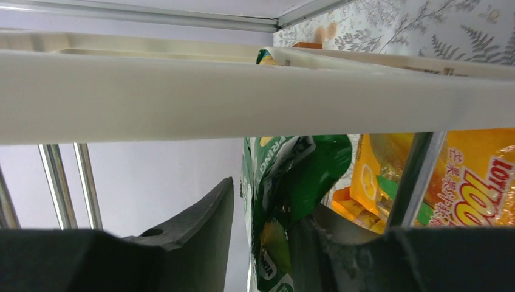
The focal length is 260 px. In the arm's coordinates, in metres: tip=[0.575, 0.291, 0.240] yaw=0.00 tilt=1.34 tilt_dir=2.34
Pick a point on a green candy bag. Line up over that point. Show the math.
Green candy bag: at (294, 165)
Where the gripper would land: (258, 181)
Gap right in the image ≈ 0.053 m
Gap up in the image ≈ 0.018 m
Image right, in the arm's axes = (cos(yaw), sin(yaw)) = (cos(0.00), sin(0.00)) = (1.000, 0.000)
Image up, in the arm's axes = (-sin(yaw), cos(yaw)) = (0.000, 1.000)
Move = gap right × image right + gap up × image up = 0.053 × (1.000, 0.000) + 0.018 × (0.000, 1.000) = (0.053, 0.018) m
Goal = tip + move = (0.575, 0.291) + (0.053, 0.018) = (0.628, 0.309) m
Distance to move = √(0.053² + 0.018²) = 0.056 m
Lined up to begin with (within 0.02 m)? 0.056 ≥ 0.02, so no
